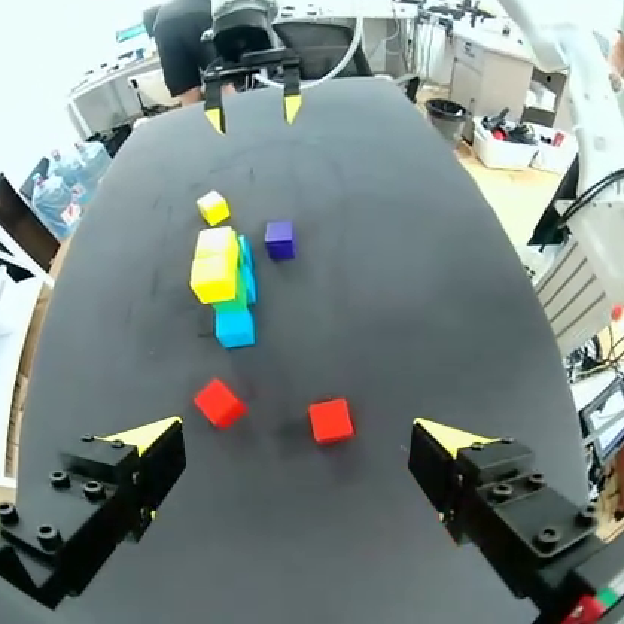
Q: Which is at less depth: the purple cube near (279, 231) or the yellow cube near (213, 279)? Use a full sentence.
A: In this photo, of the purple cube near (279, 231) and the yellow cube near (213, 279), the one closer to the camera is the yellow cube.
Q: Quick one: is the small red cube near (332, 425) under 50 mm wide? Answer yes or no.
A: Yes
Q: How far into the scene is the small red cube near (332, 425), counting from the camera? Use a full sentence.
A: The camera's distance to the small red cube near (332, 425) comes out to 235 mm.
